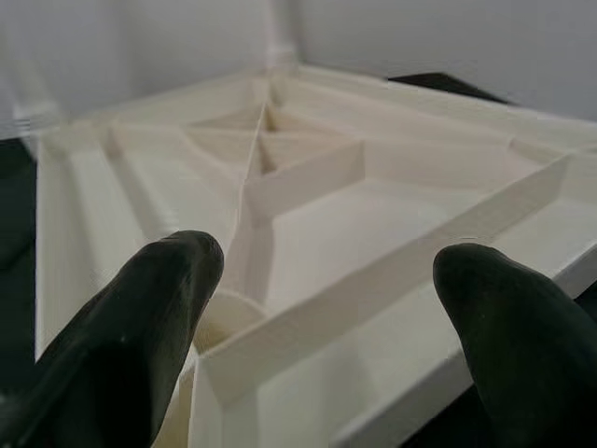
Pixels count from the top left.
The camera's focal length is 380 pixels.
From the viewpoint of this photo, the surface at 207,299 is 3.9 inches away.
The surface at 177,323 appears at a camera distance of 2.8 inches.
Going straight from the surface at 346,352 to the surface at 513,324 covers 3.8 inches.
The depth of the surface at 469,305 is 3.4 inches.
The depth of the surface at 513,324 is 2.8 inches.
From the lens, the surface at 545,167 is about 7.8 inches away.
